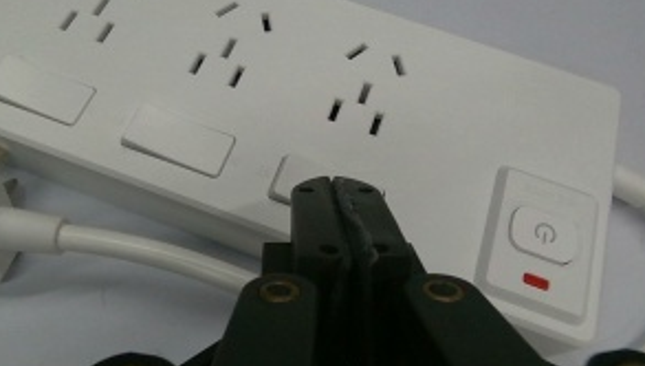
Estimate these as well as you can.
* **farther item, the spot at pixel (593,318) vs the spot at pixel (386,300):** spot at pixel (593,318)
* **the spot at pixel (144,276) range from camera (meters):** 0.14
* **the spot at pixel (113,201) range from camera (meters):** 0.15
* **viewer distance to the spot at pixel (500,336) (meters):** 0.06
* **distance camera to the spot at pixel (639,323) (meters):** 0.15
